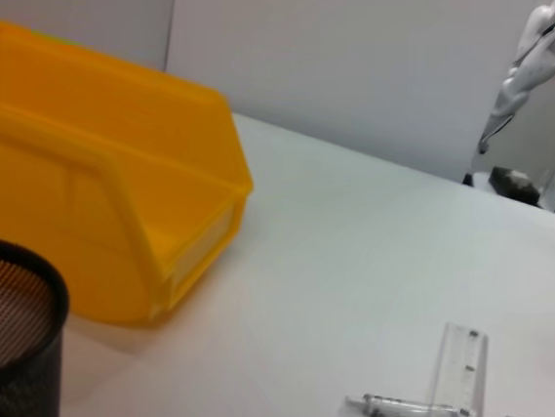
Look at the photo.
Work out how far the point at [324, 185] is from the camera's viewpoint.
Approximately 605 millimeters
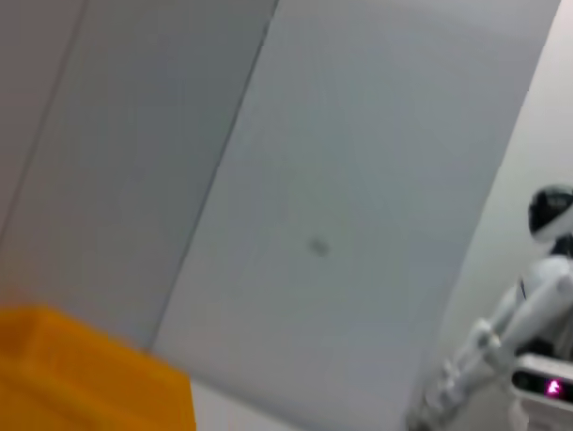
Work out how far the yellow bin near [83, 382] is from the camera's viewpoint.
Approximately 568 millimeters
